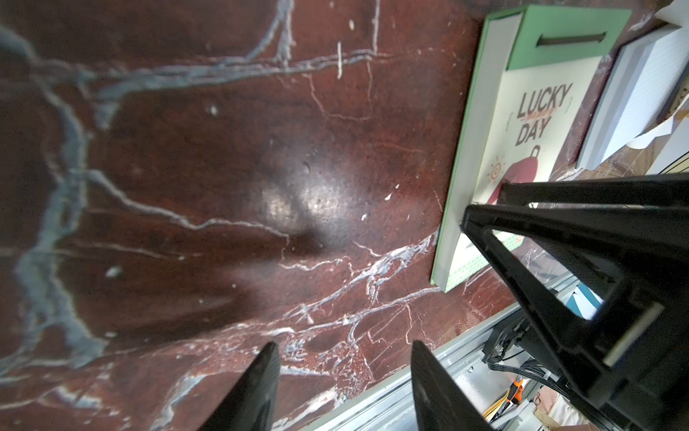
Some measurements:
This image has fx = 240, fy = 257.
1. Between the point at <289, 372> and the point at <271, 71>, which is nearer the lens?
The point at <271, 71>.
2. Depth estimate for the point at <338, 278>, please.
12.4 cm.
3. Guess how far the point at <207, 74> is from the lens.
6.3 cm.
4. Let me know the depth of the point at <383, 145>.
10.2 cm.
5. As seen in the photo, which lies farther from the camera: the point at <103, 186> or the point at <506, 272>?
The point at <506, 272>.
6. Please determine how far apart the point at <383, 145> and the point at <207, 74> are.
6.6 cm.
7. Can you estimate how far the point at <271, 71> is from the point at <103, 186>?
5.3 cm.
